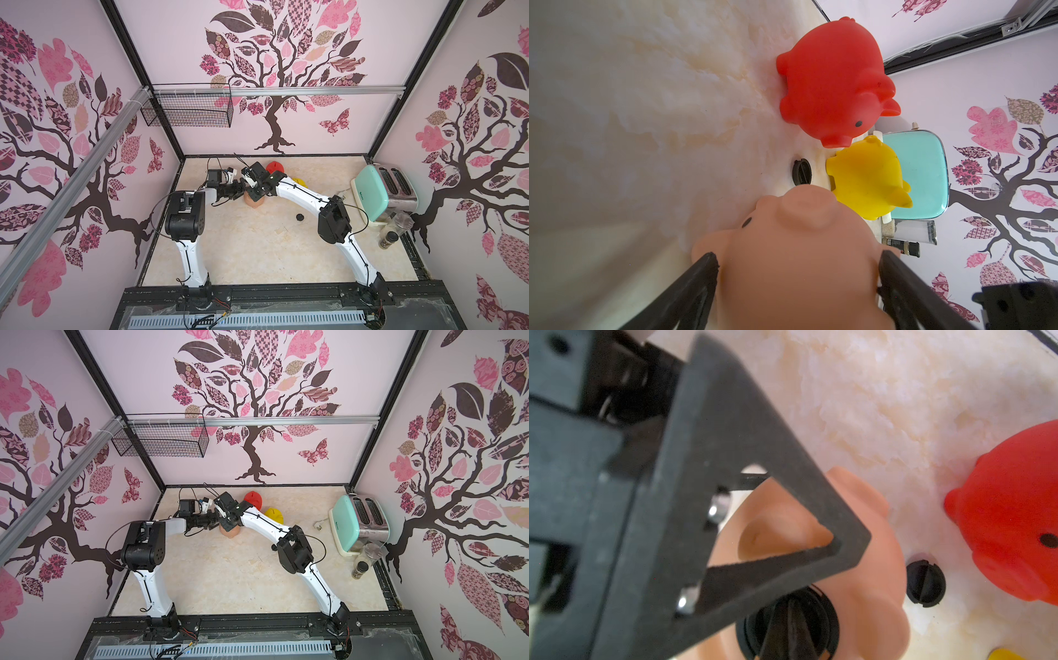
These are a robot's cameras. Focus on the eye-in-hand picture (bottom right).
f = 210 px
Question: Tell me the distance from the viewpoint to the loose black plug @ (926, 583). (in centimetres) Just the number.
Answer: 18

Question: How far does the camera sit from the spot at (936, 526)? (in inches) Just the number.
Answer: 8

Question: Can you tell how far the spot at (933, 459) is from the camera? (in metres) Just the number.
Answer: 0.20

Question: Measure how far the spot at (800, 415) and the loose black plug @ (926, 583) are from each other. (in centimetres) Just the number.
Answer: 17

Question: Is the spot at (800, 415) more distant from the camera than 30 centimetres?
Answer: no

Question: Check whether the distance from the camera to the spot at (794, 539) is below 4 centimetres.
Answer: no

